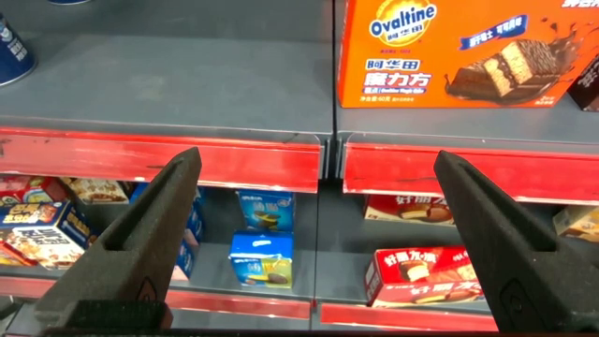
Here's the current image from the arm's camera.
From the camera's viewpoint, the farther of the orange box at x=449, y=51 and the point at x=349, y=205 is the point at x=349, y=205.
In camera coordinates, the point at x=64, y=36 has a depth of 341 mm.
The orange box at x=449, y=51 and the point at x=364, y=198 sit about 494 mm from each other.
